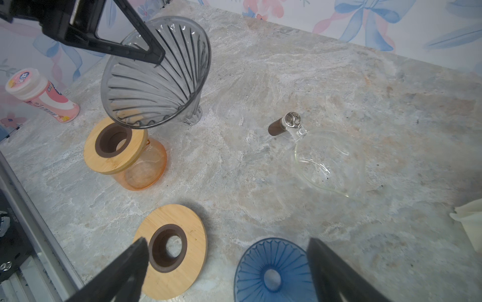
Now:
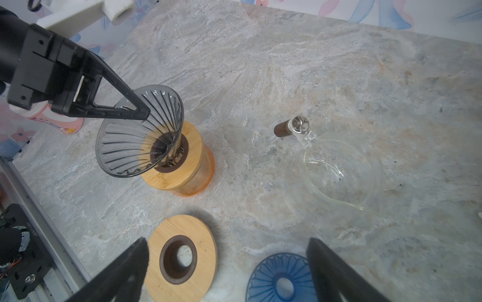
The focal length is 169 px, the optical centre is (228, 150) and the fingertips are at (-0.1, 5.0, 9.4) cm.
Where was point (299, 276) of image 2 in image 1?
[287, 265]
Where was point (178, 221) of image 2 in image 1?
[169, 210]
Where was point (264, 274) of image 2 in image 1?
[252, 266]
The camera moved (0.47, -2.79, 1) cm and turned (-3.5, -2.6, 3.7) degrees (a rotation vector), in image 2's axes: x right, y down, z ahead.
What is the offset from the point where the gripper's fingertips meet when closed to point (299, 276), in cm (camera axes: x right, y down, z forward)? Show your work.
Match in image 1: (287, 265)
Lens distortion: small
With the camera's turn undone = (287, 265) rotated by (3.5, 2.6, -3.7) degrees = (300, 248)
Shift in y = 248 - 276 = -28 px
Pixels from centre = 248 - 150 = 98 px
Depth = (focal length · move down - pixels from centre · move ahead) / shift = (169 · (-2.79) - 98 · 1) / (-28) = (-471.51 - 98) / (-28) = -569.51 / (-28) = 20.3 cm
Right of the camera ≈ 8.7 cm
Down from the camera ≈ 14.2 cm
From the fingertips = (right, down, depth) - fingertips = (8.7, 14.2, 20.3) - (-0.1, 5.0, 9.4) = (8.8, 9.2, 10.9) cm
Between the fingers? no
